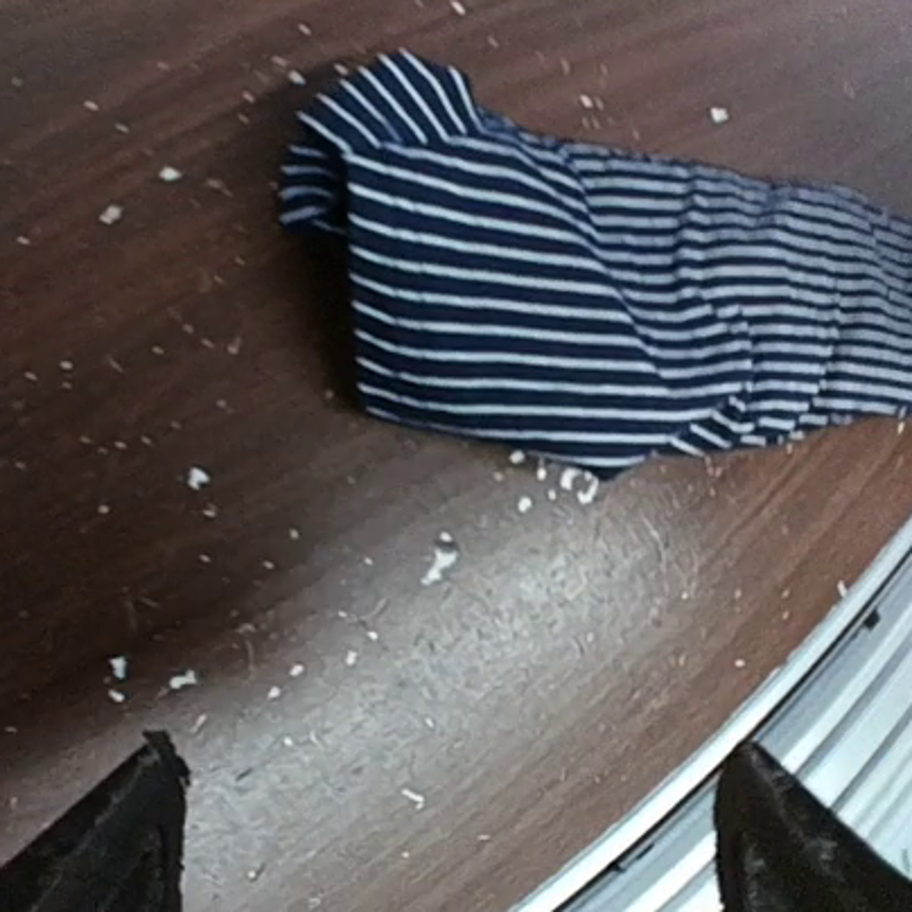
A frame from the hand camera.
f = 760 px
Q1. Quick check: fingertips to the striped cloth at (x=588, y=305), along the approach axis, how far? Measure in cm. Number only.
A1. 11.7

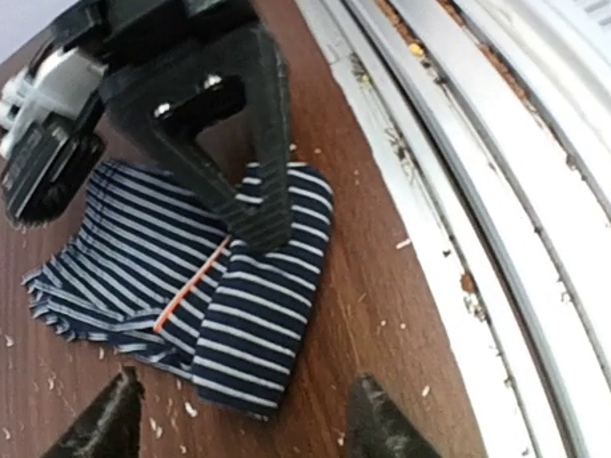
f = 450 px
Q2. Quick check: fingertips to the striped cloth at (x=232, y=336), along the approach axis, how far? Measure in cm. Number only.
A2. 4.9

